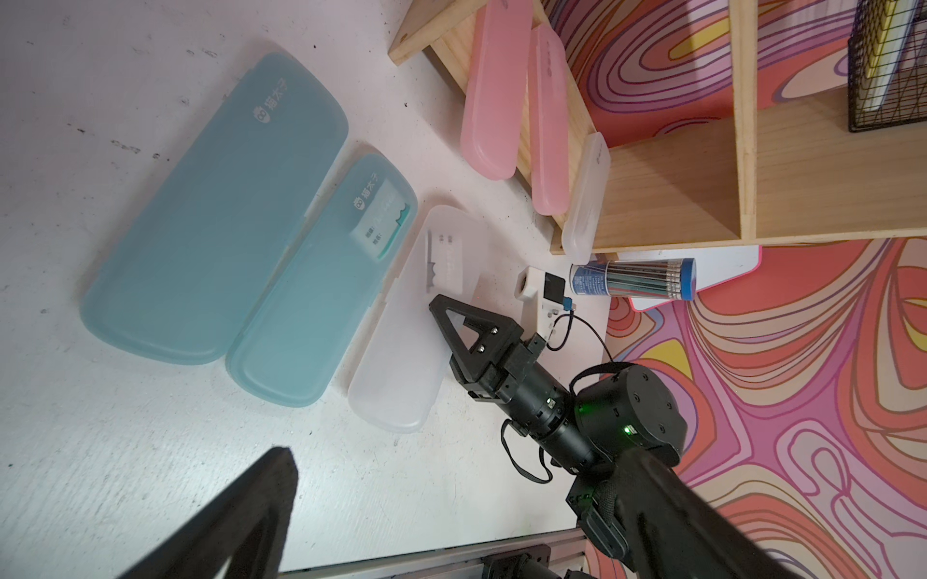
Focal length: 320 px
**Question:** How big is the gap between the gripper tips and the pink case located at (494, 105)?
**Answer:** 32.0 cm.

